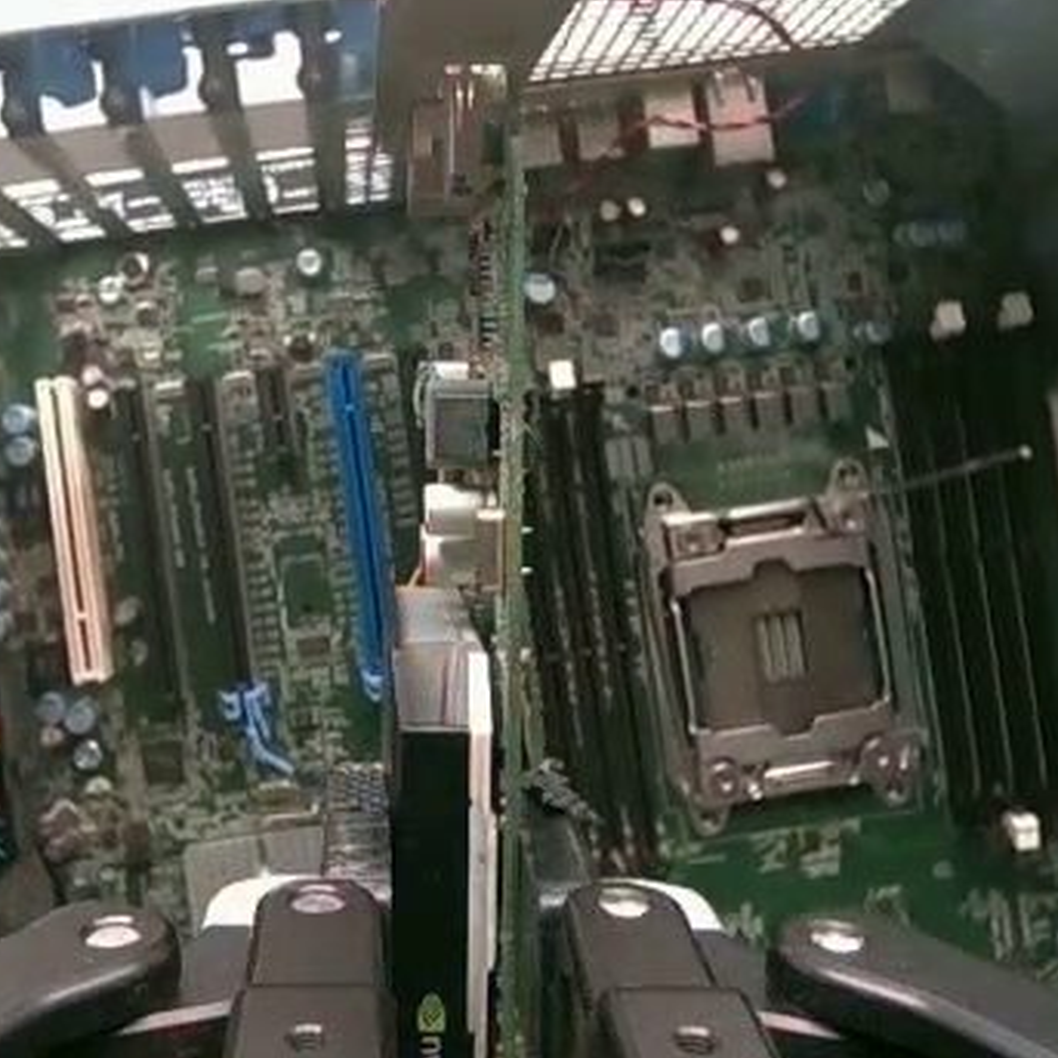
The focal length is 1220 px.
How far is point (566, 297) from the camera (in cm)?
35.8
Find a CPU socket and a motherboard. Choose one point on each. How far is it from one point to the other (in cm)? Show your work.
CPU socket: at (769, 633), depth ≈ 35.3 cm
Motherboard: at (809, 695), depth ≈ 35.2 cm
Difference in the image plane ≈ 2.1 cm
Depth difference = 35.3 − 35.2 = 0.1 cm
Distance = √(difference in the image plane² + depth difference²) = √(2.1² + 0.1²) = 2.1 cm
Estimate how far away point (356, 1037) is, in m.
0.084
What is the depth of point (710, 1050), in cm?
8.3
